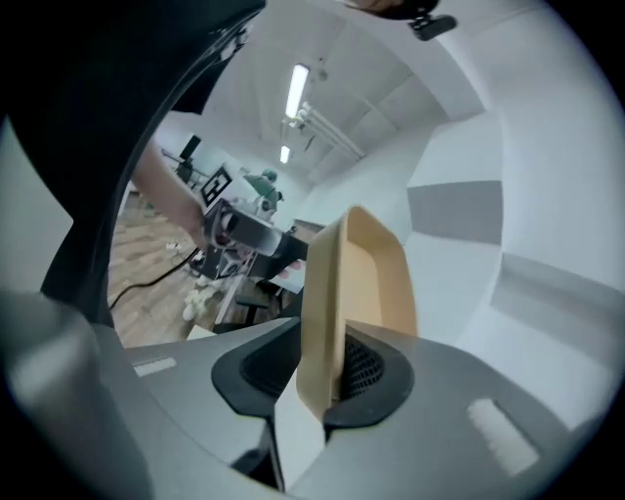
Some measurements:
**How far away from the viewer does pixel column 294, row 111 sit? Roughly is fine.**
Approx. 2.1 m.

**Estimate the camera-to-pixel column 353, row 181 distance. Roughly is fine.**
Approx. 2.1 m.

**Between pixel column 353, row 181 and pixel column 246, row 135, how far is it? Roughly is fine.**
Approx. 4.9 m.

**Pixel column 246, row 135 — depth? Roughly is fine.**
Approx. 4.3 m.

